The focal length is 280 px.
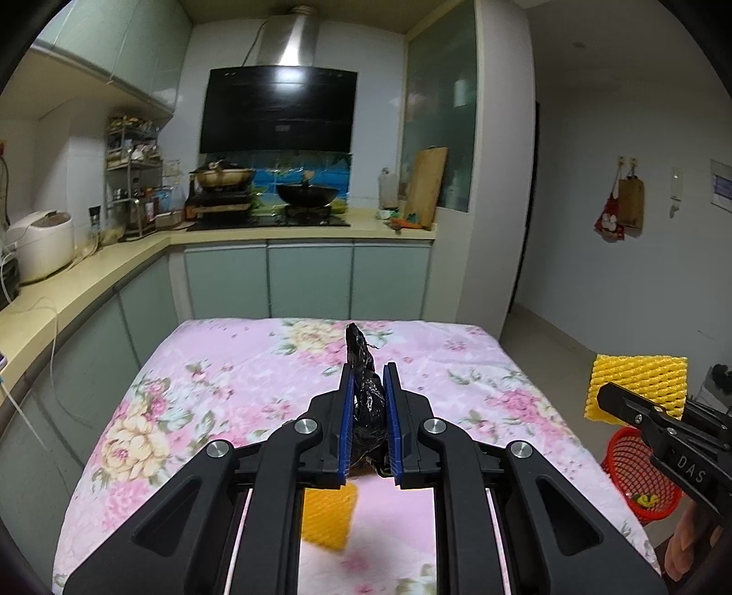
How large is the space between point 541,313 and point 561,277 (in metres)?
0.388

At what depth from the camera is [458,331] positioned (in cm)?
58.4

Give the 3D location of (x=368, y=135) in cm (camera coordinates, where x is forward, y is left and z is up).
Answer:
(149.4, -1.6, 101.8)

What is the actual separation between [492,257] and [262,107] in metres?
1.381

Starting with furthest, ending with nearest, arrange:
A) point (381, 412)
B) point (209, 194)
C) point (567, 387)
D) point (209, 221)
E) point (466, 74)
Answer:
point (567, 387)
point (209, 221)
point (209, 194)
point (466, 74)
point (381, 412)

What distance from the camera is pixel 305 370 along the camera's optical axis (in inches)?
16.56

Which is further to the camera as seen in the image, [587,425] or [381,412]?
[587,425]

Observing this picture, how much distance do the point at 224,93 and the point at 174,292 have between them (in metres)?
1.080

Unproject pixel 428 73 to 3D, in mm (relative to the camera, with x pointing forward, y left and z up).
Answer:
(1130, -341, 1254)

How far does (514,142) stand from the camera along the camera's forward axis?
90.3 cm

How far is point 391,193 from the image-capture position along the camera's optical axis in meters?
1.603

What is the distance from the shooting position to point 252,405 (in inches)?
13.37

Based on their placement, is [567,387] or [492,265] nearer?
[492,265]

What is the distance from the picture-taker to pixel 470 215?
1013mm

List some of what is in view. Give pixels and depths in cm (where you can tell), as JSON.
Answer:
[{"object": "crumpled black plastic bag", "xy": [366, 402], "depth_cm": 10.4}, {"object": "rice cooker", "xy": [39, 245]}, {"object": "red basket", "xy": [633, 471]}, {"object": "pink floral cloth", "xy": [237, 380], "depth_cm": 37.6}]

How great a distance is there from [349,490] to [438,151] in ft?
4.371

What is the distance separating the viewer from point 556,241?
191.9 cm

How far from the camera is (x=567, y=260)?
1.838 m
